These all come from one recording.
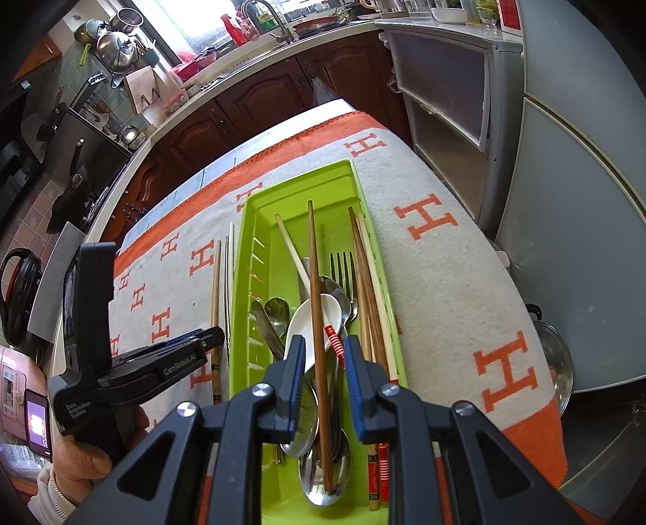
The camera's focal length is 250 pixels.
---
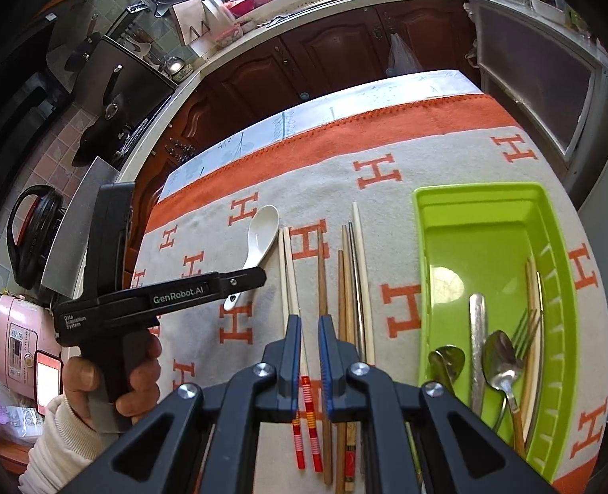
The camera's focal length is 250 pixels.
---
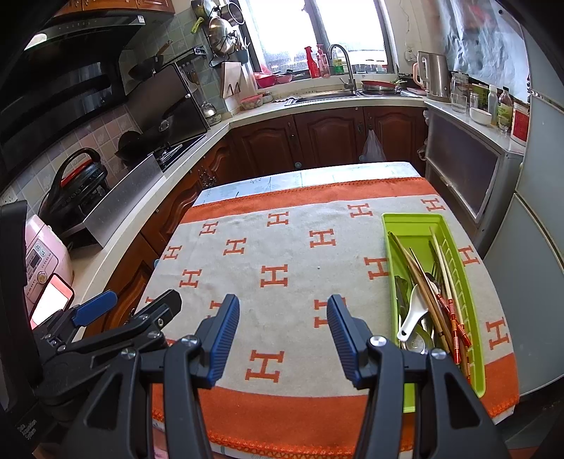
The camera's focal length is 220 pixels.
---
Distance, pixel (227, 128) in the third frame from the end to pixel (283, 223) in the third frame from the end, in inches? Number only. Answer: 35.6
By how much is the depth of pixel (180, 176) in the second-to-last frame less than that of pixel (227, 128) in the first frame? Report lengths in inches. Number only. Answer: 14.8
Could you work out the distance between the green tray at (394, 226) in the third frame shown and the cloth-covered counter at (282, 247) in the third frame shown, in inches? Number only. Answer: 8.2
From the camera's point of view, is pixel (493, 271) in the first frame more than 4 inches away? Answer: yes
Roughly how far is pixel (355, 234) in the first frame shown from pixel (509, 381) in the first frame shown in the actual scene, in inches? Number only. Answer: 7.1
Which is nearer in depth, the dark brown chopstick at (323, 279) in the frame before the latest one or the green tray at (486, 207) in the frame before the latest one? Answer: green tray
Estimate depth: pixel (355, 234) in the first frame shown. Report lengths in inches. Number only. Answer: 8.7
